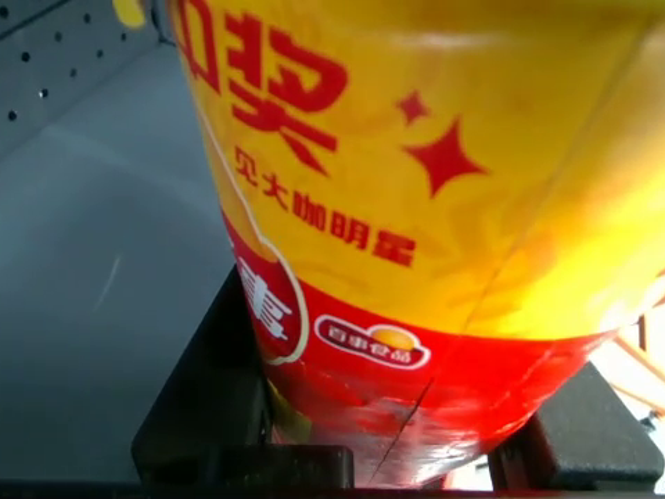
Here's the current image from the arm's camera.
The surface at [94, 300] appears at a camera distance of 22.2 cm.
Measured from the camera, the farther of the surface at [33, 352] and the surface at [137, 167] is the surface at [137, 167].
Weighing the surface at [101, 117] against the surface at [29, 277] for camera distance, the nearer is the surface at [29, 277].
